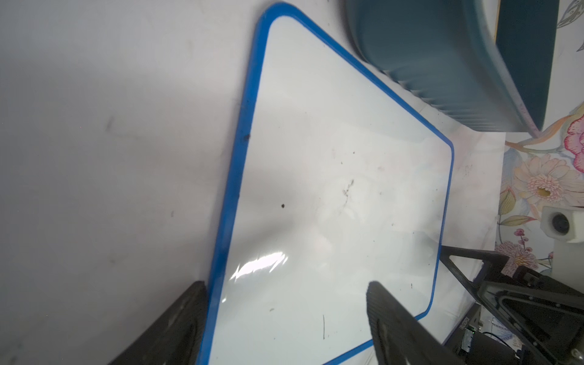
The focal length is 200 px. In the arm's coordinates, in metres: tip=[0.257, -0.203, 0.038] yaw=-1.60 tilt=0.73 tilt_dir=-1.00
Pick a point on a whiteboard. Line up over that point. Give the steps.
Whiteboard: pixel (341, 166)
Spot straight below the gripper: (261, 269)
Error right in the image ≈ 0.062 m
Error up in the image ≈ 0.054 m
Image right, in the arm's axes = (cos(yaw), sin(yaw)) = (cos(-1.60), sin(-1.60)) = (-0.029, -1.000)
Image up, in the arm's axes = (-sin(yaw), cos(yaw)) = (1.000, -0.029)
Move = error right * image right + error up * image up = 0.062 * (-0.029, -1.000) + 0.054 * (1.000, -0.029) = (0.052, -0.064) m
New position = tip + move = (0.257, -0.203) + (0.052, -0.064) = (0.309, -0.267) m
Distance to move = sqrt(0.052^2 + (-0.064)^2) = 0.082 m
Already lined up (within 0.02 m)? 0.082 >= 0.02, so no
